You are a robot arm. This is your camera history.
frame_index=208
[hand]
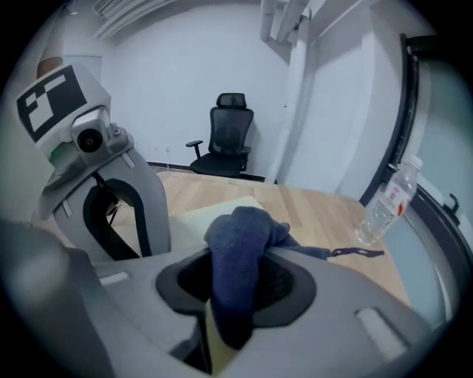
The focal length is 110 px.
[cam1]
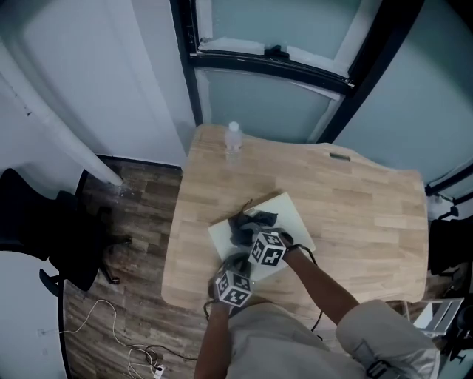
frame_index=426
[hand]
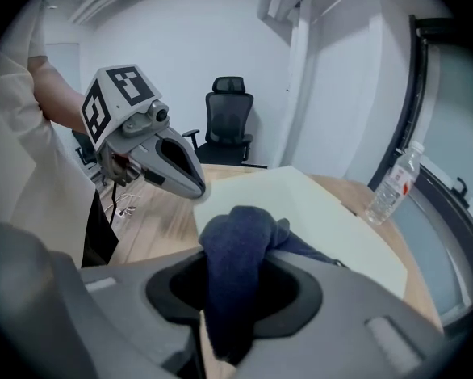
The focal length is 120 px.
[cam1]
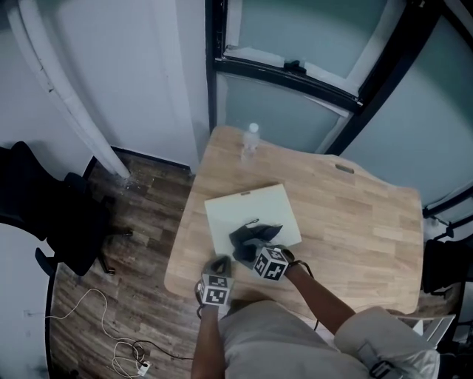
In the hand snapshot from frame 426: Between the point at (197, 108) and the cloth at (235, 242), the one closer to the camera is the cloth at (235, 242).
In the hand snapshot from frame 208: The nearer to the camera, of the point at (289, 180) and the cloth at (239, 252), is the cloth at (239, 252).
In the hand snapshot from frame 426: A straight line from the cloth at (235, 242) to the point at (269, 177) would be 17.9 cm long.
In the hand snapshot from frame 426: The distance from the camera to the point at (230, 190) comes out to 19.6 cm.
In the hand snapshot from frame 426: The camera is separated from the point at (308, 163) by 97.0 cm.
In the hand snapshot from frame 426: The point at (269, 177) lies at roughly 23.1 cm from the camera.
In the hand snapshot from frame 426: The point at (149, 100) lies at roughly 10.7 cm from the camera.
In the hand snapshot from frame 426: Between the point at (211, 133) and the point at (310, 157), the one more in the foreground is the point at (310, 157).
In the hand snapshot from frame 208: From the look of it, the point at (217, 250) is 7.0 cm from the camera.
